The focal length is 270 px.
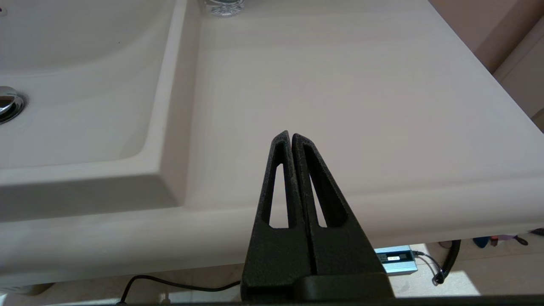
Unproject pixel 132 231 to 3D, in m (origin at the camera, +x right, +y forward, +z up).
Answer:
(-0.113, 0.217, -0.062)

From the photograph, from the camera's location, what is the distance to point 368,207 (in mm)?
233

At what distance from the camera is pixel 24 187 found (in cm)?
18.1

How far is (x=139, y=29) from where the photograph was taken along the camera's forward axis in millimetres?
443

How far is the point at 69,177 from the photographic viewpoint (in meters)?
0.181

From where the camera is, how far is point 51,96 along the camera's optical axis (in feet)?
1.261

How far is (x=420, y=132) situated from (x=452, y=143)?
3.3 cm

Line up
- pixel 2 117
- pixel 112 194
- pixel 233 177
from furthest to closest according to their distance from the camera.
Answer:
pixel 2 117, pixel 233 177, pixel 112 194

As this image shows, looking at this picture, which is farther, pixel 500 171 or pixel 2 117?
pixel 2 117

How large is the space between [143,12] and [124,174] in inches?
14.46

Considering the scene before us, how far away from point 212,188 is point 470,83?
341mm

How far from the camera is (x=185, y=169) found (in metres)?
0.262

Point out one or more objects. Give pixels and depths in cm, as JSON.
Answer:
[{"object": "counter", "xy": [361, 84], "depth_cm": 35.1}]

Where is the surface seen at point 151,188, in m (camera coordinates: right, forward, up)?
(-0.090, 0.201, -0.025)

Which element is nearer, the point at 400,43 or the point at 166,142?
the point at 166,142

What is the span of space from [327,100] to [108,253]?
0.271m

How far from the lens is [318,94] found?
0.341m

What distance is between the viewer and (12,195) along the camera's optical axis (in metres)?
0.187
